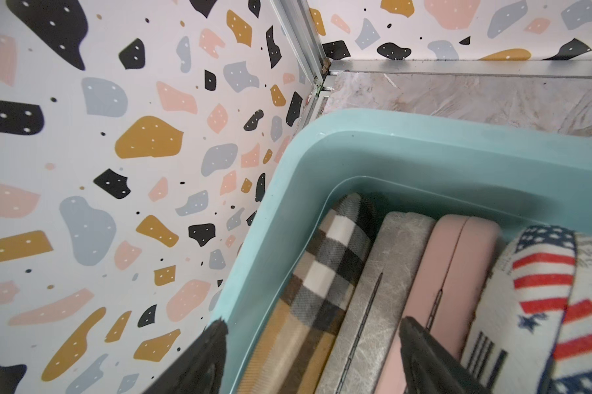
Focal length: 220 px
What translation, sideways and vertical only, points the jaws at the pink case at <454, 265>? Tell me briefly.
Jog 71mm right and 13mm up.
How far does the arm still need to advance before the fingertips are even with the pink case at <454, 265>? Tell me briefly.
Estimated 23mm.
